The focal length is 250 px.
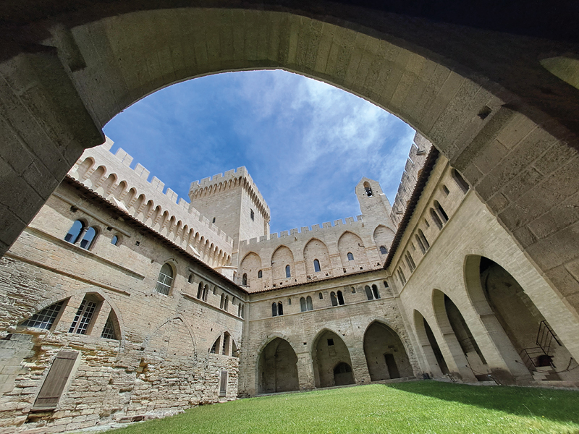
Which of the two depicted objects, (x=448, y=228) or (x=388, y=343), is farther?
(x=388, y=343)

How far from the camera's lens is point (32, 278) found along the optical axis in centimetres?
771

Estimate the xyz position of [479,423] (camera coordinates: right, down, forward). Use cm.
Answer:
(315, 342, 410)

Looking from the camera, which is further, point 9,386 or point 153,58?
point 9,386

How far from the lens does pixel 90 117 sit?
2.09 meters

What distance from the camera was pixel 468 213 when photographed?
8328mm

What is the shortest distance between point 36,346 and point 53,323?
0.72 metres

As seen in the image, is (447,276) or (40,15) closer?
(40,15)

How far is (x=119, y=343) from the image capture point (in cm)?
948

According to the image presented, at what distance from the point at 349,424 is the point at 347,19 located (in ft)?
22.5

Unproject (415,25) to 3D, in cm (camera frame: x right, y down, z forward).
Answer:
(126, -192, 248)

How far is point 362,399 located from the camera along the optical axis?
28.4 feet

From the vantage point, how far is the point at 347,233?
75.4ft

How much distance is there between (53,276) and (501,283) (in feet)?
59.7

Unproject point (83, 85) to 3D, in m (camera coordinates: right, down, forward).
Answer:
(-1.76, -1.12, 2.12)

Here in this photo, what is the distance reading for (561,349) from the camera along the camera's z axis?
9.33m

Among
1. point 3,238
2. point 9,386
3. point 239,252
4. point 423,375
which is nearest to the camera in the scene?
point 3,238

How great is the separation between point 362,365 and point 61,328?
1601cm

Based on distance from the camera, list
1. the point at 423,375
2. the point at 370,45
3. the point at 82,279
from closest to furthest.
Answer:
the point at 370,45 < the point at 82,279 < the point at 423,375

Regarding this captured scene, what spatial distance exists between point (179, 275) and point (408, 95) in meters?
13.8

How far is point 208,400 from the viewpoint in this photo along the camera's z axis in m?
13.2

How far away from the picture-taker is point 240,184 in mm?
28922

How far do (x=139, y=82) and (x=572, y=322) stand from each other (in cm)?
973
